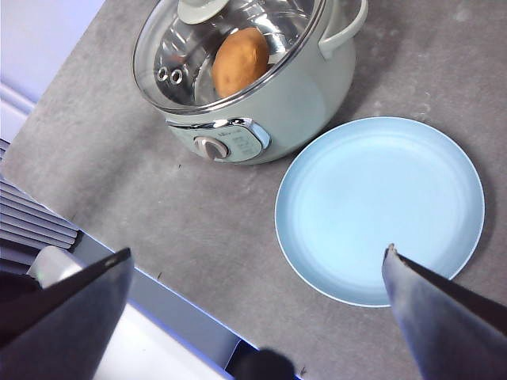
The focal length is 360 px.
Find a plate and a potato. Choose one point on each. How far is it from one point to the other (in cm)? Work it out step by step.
Plate: at (381, 181), depth ≈ 38.2 cm
Potato: at (240, 63), depth ≈ 40.7 cm
Offset in the image plane ≈ 20.3 cm
Depth offset = 40.7 − 38.2 = 2.5 cm
Straight-line distance = √(offset in the image plane² + depth offset²) = √(20.3² + 2.5²) = 20.5 cm
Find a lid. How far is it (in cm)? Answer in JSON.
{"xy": [175, 53], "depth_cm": 46.4}
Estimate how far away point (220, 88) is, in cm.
42.2
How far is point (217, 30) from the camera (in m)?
0.487
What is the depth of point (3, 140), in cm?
136.0
